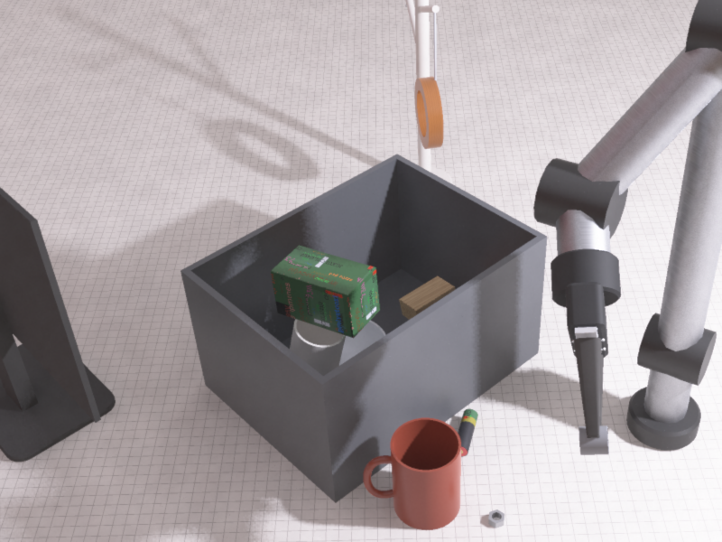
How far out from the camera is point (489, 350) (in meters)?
1.407

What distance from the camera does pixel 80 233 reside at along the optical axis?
5.941 ft

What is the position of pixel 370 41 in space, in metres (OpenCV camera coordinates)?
(0.022, -0.533, 2.337)

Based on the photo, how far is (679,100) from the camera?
1010 mm

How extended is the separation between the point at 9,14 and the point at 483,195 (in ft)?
4.708

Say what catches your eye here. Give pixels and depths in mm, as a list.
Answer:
- battery (467, 429): 1373 mm
- block (424, 296): 1429 mm

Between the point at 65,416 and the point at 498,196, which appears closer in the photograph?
the point at 65,416

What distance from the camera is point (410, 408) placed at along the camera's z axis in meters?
1.333

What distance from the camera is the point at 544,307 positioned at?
1.588 meters

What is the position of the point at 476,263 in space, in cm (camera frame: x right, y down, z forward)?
(17.4, -1.1, 150.7)

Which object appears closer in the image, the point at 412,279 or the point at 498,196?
the point at 412,279

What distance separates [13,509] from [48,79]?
1.226m

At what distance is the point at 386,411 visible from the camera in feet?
4.256

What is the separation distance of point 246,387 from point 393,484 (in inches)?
9.78

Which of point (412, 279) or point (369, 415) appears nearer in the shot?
point (369, 415)

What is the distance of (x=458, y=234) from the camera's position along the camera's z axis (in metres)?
1.508

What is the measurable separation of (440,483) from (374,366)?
0.535ft

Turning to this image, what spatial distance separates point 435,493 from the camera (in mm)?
1229
